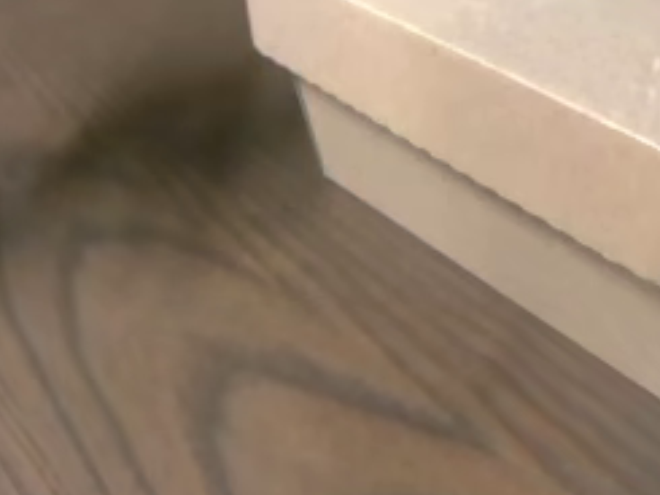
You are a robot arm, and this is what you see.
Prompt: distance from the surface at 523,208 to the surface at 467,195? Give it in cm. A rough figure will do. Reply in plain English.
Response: Roughly 5 centimetres in a straight line.

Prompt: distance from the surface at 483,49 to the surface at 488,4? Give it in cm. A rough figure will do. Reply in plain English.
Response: Roughly 3 centimetres in a straight line.

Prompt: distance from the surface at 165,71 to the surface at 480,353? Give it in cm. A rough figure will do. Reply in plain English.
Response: Roughly 28 centimetres in a straight line.

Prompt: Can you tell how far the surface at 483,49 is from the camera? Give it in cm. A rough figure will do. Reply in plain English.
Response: 24 centimetres, roughly.

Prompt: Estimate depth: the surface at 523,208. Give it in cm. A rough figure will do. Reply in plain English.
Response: Roughly 25 centimetres from the viewpoint.

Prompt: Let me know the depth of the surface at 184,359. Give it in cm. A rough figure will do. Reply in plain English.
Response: Depth: 33 centimetres.

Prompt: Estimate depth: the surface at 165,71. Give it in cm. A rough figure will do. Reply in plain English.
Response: Its depth is about 50 centimetres.

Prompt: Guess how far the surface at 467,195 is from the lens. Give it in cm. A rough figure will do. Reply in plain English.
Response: Its depth is about 30 centimetres.

